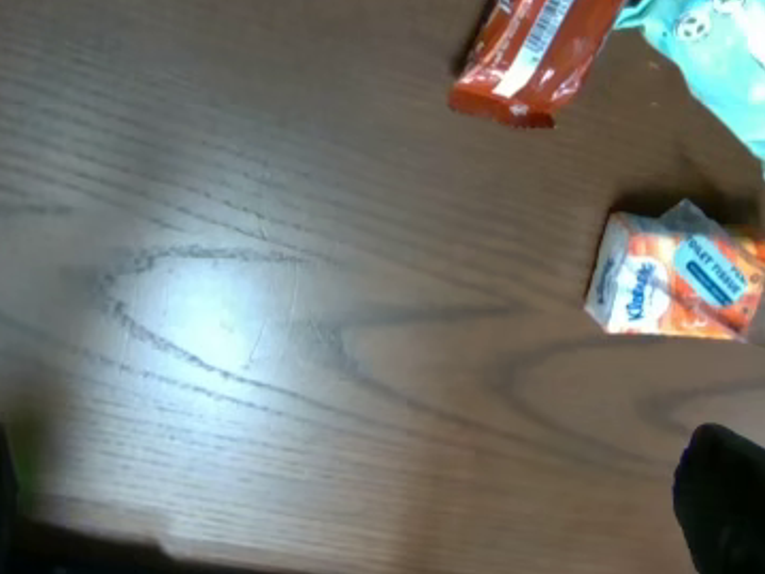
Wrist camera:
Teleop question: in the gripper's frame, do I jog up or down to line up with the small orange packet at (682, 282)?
It's down in the gripper's frame.
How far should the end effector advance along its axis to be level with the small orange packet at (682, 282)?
The small orange packet at (682, 282): 7.8 inches.
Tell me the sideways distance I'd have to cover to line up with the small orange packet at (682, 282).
6.1 inches to the right, approximately.
